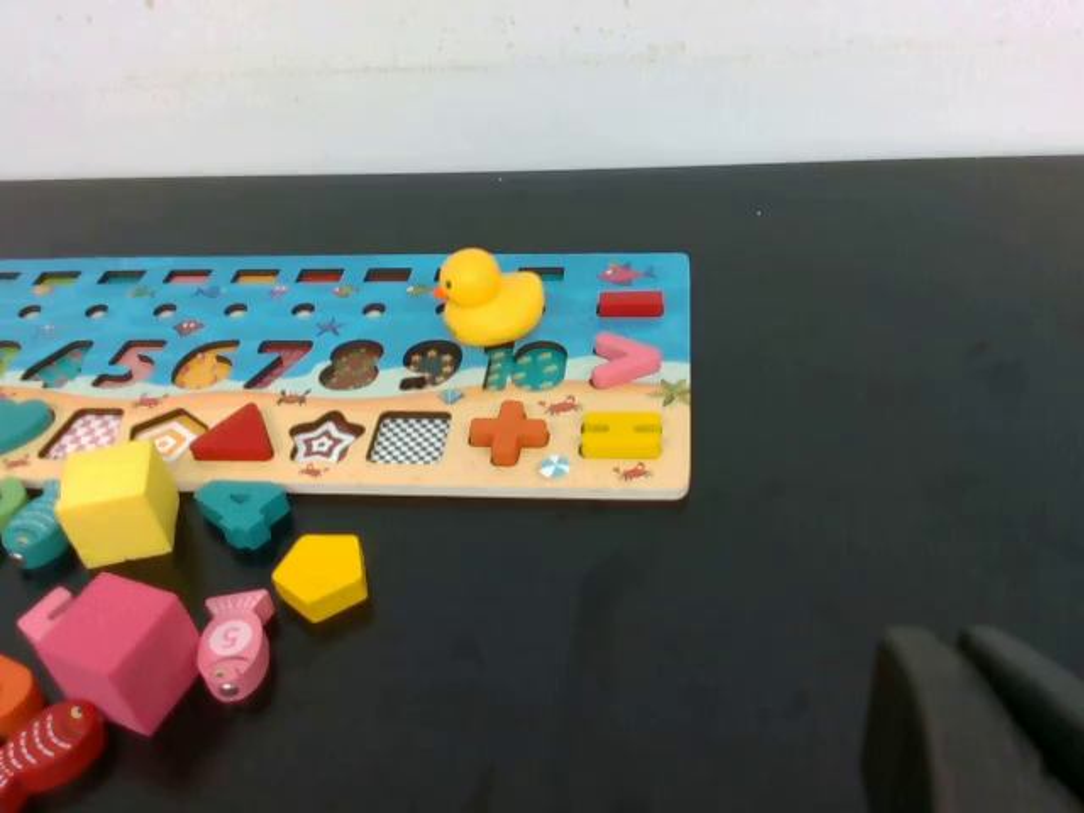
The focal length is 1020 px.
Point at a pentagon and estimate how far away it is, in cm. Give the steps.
Position in the image: (322, 576)
Edge pixels: (274, 583), (364, 572)
Apparent size = √((364 - 274)² + (583 - 572)²) = 91 px
Actual size ≈ 3.0 cm
Depth = focal length · actual size / apparent size = 1020 · 3.0 / 91 = 33.6 cm
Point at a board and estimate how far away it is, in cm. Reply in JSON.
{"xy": [339, 483], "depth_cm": 39.4}
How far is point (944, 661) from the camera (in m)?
0.101
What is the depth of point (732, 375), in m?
0.426
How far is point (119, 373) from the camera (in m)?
0.466
